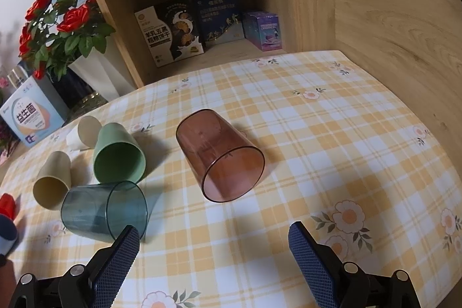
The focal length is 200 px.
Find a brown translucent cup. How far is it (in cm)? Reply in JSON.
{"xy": [227, 165], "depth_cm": 18.0}
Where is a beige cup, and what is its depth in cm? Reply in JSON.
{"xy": [51, 188], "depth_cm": 27.6}
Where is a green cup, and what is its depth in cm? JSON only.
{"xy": [119, 159], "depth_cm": 28.0}
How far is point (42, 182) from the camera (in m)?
0.255
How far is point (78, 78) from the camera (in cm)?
60.5
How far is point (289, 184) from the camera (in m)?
0.214
